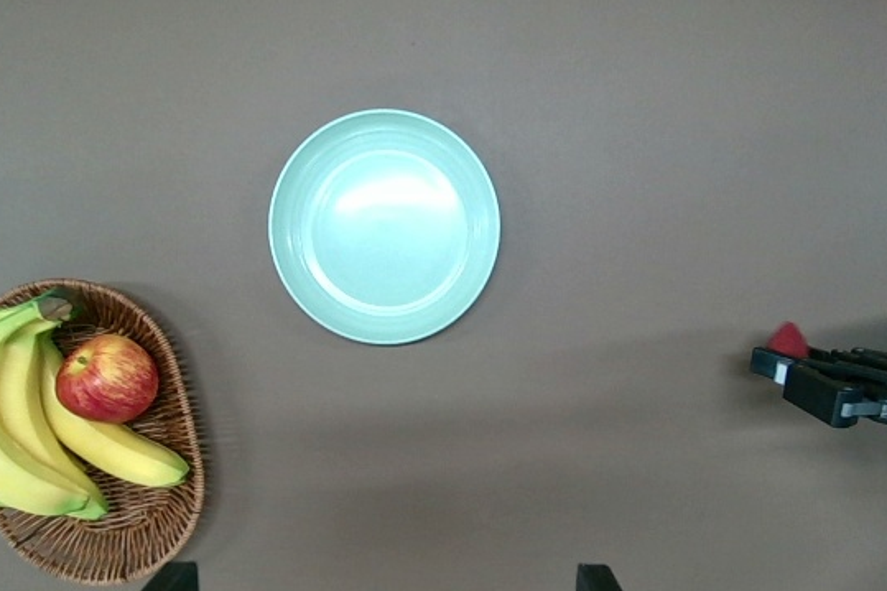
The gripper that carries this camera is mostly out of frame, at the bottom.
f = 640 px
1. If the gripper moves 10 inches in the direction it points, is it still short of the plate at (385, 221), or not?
Yes.
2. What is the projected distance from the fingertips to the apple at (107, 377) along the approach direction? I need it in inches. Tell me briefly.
13.7 inches along the approach axis.
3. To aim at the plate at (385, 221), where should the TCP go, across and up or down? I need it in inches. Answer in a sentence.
Translate 1.1 inches to the left and 5.0 inches up.
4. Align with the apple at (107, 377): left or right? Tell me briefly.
Hmm, left.
